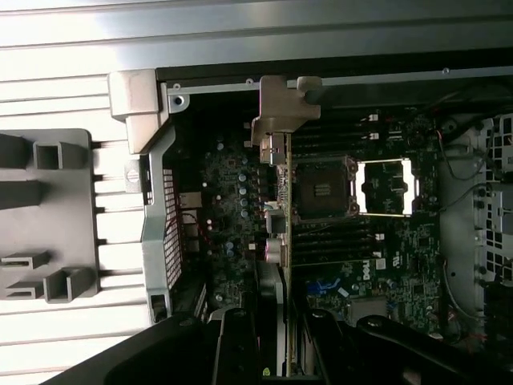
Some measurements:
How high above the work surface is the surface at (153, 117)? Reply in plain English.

It's 164 millimeters up.

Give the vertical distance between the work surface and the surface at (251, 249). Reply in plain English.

Its height is 28 millimeters.

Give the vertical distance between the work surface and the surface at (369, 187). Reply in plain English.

It's 17 millimeters up.

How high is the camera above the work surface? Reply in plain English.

The camera is at 386 millimeters.

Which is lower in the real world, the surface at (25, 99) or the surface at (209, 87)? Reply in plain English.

The surface at (25, 99) is lower.

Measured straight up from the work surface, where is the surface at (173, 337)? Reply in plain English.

It's 299 millimeters up.

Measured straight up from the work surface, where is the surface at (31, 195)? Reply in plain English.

It's 21 millimeters up.

